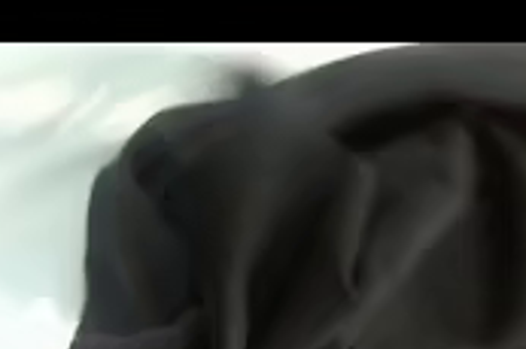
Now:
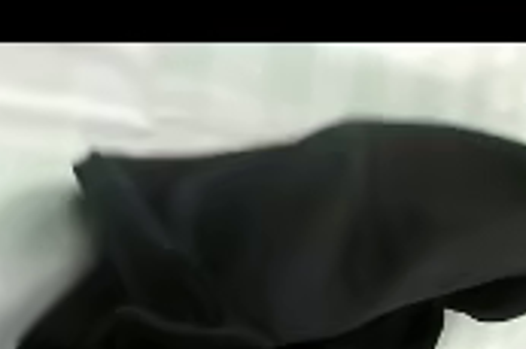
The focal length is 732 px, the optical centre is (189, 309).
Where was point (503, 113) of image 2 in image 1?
out of view
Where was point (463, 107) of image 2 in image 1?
out of view
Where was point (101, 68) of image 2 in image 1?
out of view
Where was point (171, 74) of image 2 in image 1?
out of view
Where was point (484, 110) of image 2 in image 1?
out of view
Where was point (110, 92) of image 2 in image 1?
out of view
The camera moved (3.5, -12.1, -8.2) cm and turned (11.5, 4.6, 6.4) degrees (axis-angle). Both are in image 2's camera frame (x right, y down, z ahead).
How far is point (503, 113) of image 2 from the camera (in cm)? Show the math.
Match in image 1: out of view, so can't triangulate
Depth by eye ≈ 57.1 cm
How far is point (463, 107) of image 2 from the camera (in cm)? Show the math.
Match in image 1: out of view, so can't triangulate
Depth by eye ≈ 51.9 cm
